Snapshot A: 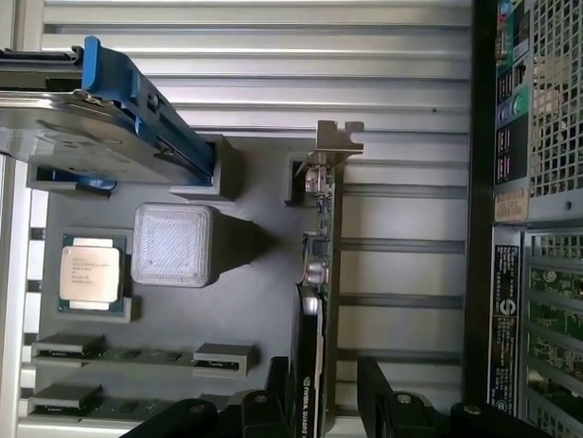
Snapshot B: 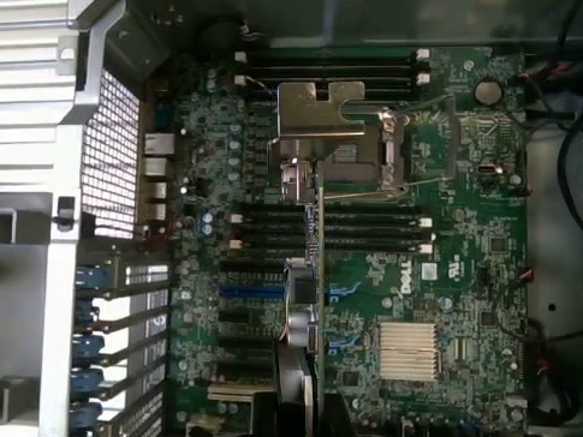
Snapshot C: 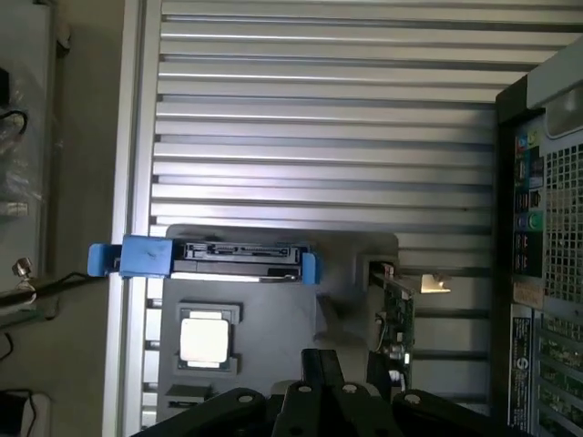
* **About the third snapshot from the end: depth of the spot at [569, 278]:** 19.8 cm.
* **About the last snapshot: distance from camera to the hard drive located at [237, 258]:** 18.8 cm.
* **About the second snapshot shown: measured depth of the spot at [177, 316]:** 39.3 cm.
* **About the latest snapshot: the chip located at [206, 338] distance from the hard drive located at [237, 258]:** 16.4 cm.
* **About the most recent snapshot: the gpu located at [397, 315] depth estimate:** 27.7 cm.
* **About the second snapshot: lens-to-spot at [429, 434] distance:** 37.0 cm.
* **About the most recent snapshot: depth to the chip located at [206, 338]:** 32.0 cm.
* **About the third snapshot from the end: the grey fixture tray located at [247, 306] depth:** 26.6 cm.
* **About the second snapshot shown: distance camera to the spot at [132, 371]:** 31.9 cm.
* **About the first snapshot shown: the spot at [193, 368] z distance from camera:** 24.1 cm.
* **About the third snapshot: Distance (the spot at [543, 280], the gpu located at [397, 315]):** 11.8 cm.
